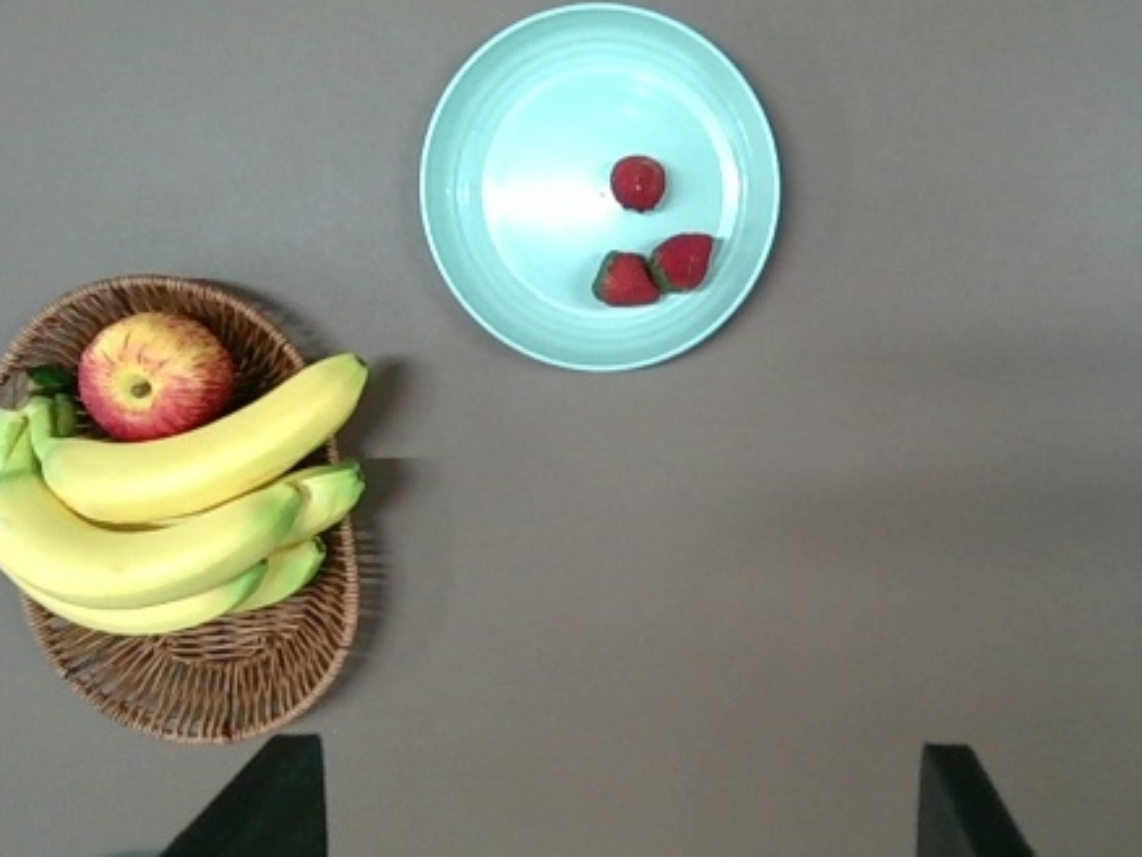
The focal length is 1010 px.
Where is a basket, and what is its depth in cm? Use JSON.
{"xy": [189, 681], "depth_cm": 61.4}
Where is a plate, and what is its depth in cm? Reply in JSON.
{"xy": [530, 123], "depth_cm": 56.6}
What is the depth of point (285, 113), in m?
0.574
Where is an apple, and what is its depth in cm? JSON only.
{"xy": [155, 371], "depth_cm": 52.7}
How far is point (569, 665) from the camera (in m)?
0.622
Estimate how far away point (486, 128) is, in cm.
56.4
